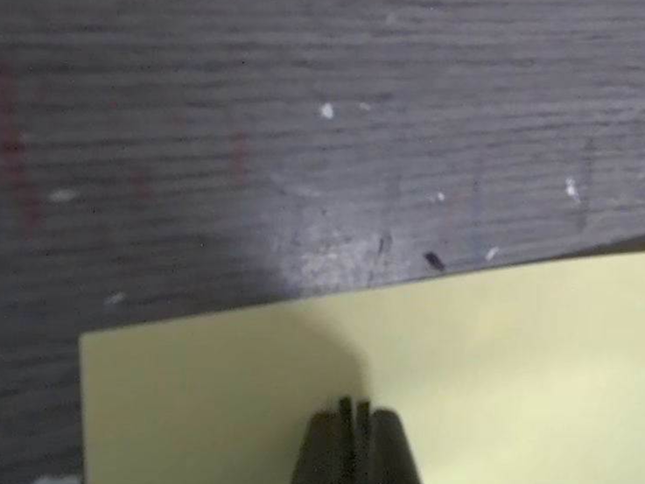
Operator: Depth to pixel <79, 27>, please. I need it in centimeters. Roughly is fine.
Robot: Around 7 centimeters.
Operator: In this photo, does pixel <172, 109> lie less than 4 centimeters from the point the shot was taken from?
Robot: no
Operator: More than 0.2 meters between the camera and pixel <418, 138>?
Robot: no
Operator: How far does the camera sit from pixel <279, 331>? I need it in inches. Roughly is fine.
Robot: 4 inches.
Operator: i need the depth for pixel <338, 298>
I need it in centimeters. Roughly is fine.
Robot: Approximately 9 centimeters.
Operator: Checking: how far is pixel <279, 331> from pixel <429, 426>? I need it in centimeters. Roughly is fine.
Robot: The distance is about 3 centimeters.
